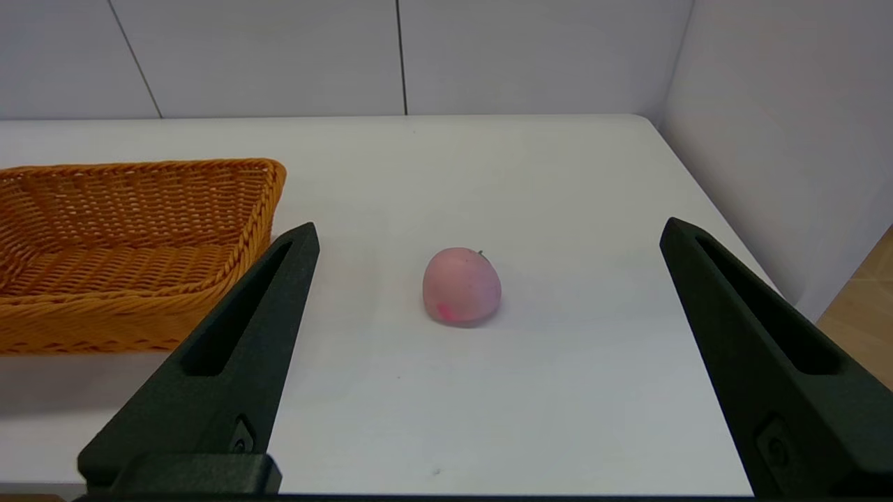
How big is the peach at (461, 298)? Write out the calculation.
Physical size ≈ 6.3 cm
Edge pixels: (461, 247), (461, 327)
Size in pixels = 327 - 247 = 80 px
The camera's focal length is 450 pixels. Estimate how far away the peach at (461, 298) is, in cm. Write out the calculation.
Distance = focal length · physical size / size in pixels = 450 · 6.3 / 80 = 35.4 cm
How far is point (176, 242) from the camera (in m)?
0.426
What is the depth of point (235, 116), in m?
0.705
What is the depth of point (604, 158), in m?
0.570
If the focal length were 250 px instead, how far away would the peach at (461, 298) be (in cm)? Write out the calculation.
Distance = focal length · physical size / size in pixels = 250 · 6.3 / 80 = 19.7 cm
